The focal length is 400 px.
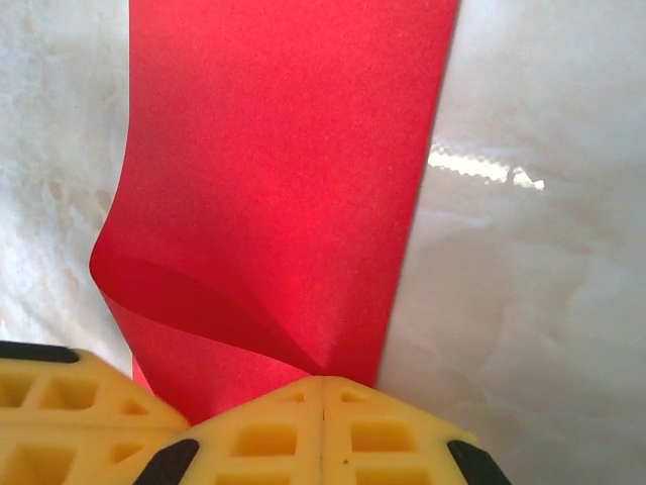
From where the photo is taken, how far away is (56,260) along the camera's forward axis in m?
0.17

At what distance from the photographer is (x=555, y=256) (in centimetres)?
6.6

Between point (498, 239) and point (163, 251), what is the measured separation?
0.10 meters

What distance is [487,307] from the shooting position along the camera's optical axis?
7.4 centimetres

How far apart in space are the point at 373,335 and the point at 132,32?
10.7 cm

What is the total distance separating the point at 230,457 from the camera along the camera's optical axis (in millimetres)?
60

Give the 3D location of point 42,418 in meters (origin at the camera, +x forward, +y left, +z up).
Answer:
(0.083, 0.060, -0.036)

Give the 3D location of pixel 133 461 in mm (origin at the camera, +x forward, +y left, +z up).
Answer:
(83, 40, -45)

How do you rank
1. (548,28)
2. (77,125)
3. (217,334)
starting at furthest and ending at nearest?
(77,125)
(217,334)
(548,28)

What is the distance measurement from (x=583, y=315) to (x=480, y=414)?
0.092 ft

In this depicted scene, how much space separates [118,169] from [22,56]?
69 millimetres

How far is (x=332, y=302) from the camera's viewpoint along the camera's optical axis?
91 millimetres

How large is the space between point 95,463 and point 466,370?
77 mm

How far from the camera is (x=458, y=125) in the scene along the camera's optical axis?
0.232 ft

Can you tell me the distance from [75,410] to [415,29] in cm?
10.6

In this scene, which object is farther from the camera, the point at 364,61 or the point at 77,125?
the point at 77,125

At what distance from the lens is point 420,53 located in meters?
0.07

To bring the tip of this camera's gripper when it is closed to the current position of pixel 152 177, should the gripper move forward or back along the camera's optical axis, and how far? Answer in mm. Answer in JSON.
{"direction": "forward", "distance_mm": 24}

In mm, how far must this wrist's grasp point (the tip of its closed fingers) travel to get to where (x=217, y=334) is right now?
39

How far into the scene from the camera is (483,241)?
0.07 m

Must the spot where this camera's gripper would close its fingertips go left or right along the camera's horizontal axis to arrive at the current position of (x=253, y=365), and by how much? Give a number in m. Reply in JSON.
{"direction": "left", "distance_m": 0.020}

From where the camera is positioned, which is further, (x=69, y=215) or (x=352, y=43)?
(x=69, y=215)

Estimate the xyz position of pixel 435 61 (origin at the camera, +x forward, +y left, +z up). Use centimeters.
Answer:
(7.0, -2.0, 3.3)

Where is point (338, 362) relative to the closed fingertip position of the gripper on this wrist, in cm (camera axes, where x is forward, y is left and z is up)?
(0.0, -0.3, 0.8)

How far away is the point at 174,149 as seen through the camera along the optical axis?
110mm

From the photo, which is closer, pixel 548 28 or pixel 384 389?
pixel 548 28

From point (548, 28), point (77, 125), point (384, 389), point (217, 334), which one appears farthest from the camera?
point (77, 125)
